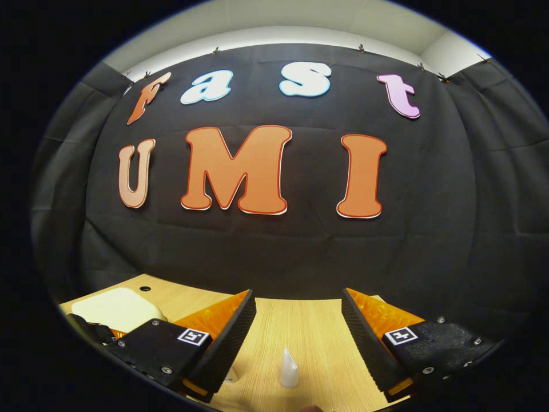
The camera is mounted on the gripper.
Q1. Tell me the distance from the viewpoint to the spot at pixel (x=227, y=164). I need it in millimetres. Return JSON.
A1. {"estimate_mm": 544}

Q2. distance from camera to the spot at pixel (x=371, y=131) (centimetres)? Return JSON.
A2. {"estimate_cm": 51.0}

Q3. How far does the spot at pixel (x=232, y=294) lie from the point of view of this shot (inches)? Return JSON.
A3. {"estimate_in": 24.6}

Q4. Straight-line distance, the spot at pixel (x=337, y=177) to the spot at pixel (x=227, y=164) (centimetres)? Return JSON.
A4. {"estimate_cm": 33.6}

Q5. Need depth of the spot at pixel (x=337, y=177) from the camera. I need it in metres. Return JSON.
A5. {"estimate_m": 0.529}

